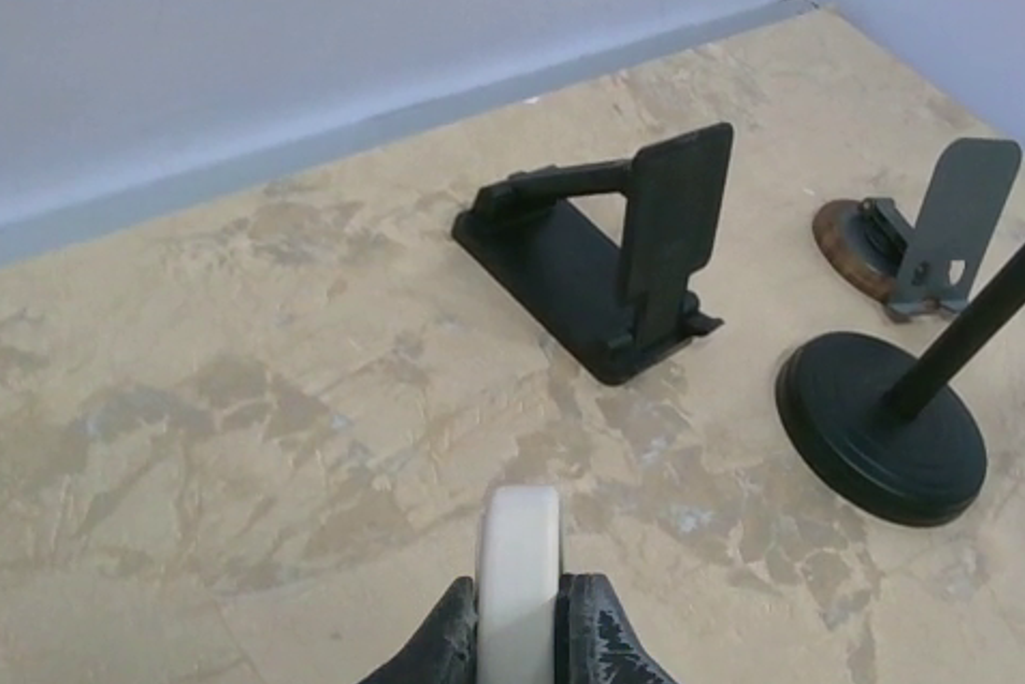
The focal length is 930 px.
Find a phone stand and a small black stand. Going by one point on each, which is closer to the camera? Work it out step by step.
Phone stand: pixel (905, 261), depth ~ 51.8 cm
Small black stand: pixel (557, 276), depth ~ 43.2 cm
Depths: 43.2 < 51.8
Answer: small black stand
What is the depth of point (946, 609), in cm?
40.5
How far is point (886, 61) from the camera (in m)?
0.780
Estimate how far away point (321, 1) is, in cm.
41.2
